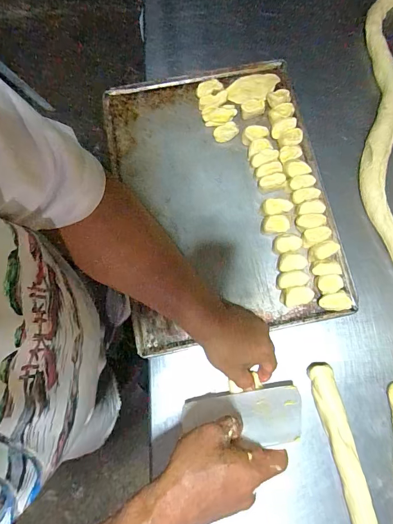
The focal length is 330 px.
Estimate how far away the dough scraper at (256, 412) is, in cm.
40.7
